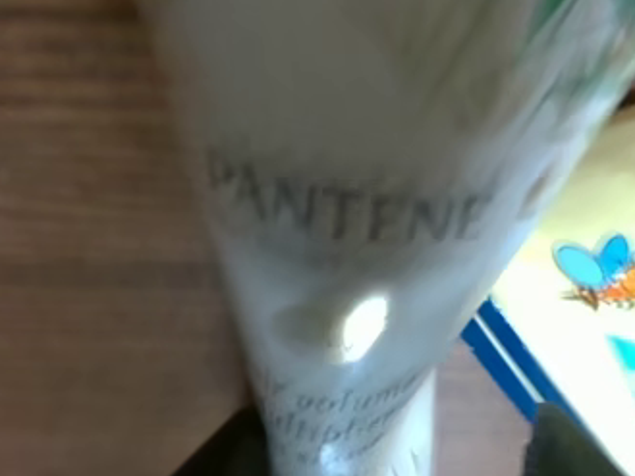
From the camera's viewpoint, the closer of the point at <31, 432> and the point at <70, 78> is the point at <70, 78>.
From the camera's viewpoint, the closer of the point at <228, 349> and the point at <624, 286> is the point at <624, 286>.
Along the camera's viewing axis, the point at <143, 386> is 7.1 inches out.
The range from the camera to the point at <215, 392> is 7.0 inches.
distance from the point at <197, 432> to the point at <624, 286> is roughly 5.2 inches
